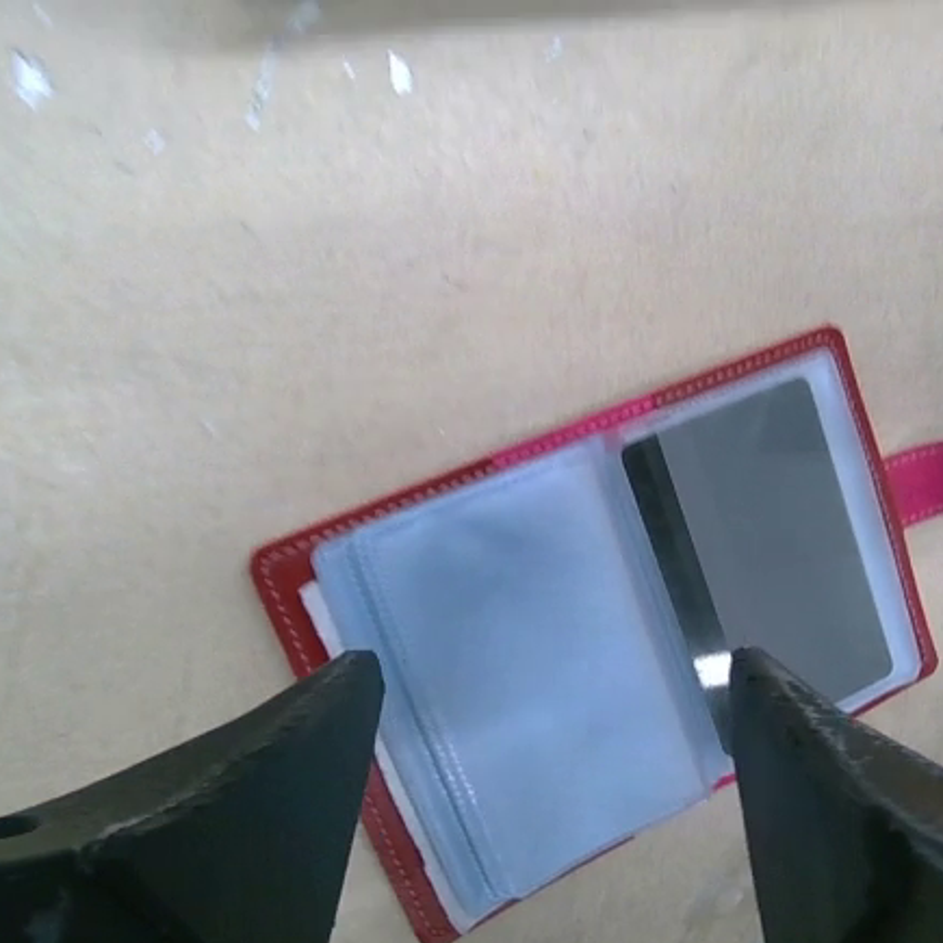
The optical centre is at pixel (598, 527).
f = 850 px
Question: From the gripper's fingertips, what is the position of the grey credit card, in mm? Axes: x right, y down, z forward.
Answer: 42, -35, 63

